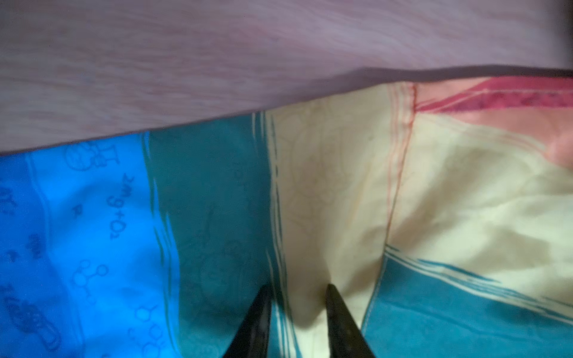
Give the depth of pixel (73, 32) relative to the camera. In cm, please. Spell it out.
eight centimetres
From this vantage point, how far off is pixel (520, 154)? In cm, please. Spell it out.
eight centimetres
Give an estimate of the distance between pixel (181, 255) and pixel (345, 345). In cm, please. Spell it out.
seven centimetres
Between pixel (489, 151) and pixel (386, 168), how far is it? In cm, please. Spell it out.
four centimetres
Which is further into the scene, pixel (345, 345) or pixel (52, 144)?
pixel (52, 144)
What distance is there between pixel (520, 154) and pixel (73, 32)? In cm, please. Spell it out.
nineteen centimetres
